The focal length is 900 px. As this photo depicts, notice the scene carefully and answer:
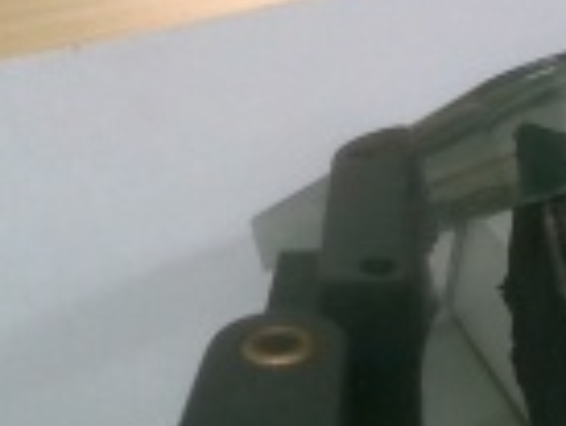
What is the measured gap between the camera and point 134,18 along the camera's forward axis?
14.73 inches

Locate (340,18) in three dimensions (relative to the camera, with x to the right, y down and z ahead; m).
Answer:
(0.022, -0.073, 0.334)

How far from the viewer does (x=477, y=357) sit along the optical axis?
22.9 cm

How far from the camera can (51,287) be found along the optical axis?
25.3 cm

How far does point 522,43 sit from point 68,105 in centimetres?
16.2

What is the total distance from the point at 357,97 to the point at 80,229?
10.1 cm

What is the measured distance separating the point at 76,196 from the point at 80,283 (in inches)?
1.31

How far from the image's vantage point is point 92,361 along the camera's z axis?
237 millimetres

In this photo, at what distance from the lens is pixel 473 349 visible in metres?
0.231

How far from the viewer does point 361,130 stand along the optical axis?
293 millimetres

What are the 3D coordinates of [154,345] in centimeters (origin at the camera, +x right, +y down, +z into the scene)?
(-3.2, 3.4, 23.9)

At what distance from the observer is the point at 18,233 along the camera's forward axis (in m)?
0.266

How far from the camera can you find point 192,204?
0.892 feet

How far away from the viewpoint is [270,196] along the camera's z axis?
0.274 m

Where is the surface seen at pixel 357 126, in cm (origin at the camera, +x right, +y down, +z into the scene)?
(2.5, -2.9, 29.4)
